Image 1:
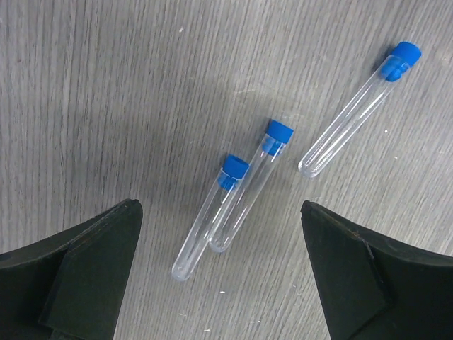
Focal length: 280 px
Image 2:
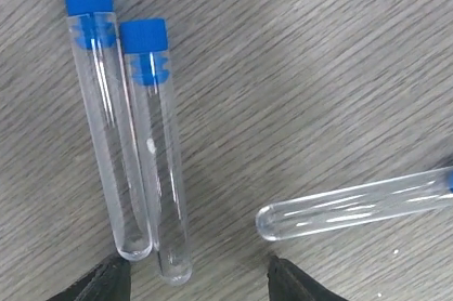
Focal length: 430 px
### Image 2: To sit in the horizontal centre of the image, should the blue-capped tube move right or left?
Right.

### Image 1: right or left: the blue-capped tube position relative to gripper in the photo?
Right.

